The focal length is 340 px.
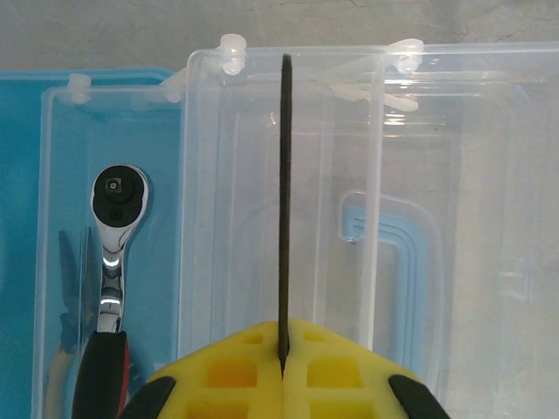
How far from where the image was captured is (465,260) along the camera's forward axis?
22.1 cm

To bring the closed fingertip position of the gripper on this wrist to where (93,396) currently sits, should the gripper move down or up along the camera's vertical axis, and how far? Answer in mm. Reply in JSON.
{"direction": "down", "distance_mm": 54}

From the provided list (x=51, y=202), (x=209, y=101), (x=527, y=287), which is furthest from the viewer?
(x=51, y=202)

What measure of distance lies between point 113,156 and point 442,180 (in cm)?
23.2

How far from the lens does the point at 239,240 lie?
0.795ft

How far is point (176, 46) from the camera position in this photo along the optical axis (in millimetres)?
249

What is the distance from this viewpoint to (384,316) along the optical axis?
0.227 metres

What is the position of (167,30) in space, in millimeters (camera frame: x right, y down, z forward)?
(-80, -132, 250)

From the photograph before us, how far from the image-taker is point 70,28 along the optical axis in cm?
26.2

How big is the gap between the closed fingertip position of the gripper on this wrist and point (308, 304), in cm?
14.7

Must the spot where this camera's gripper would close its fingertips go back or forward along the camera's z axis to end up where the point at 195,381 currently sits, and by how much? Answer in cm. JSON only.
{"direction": "back", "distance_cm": 3.0}

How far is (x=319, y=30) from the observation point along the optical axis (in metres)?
0.234

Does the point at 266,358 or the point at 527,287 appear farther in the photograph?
the point at 527,287

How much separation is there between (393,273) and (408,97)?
117mm

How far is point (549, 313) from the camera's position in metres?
0.215

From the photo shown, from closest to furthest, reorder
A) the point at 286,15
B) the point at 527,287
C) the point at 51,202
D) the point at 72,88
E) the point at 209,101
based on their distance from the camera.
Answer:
the point at 209,101 < the point at 72,88 < the point at 527,287 < the point at 286,15 < the point at 51,202

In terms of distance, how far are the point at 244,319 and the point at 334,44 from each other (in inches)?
7.86

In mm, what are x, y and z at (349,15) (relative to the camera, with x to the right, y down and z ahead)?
(51, -133, 231)

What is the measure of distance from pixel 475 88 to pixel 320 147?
106 mm

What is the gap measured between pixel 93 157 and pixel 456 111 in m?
0.258

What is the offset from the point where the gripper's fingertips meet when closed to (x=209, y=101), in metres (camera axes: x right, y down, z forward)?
(-0.025, -0.074, 0.030)

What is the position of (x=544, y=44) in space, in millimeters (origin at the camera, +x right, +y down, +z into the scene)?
(169, -104, 214)

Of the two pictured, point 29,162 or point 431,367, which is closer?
point 431,367

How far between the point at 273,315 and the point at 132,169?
0.138 metres

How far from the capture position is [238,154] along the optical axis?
24.2 centimetres

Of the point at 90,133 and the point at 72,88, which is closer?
the point at 72,88

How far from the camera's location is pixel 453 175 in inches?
8.75
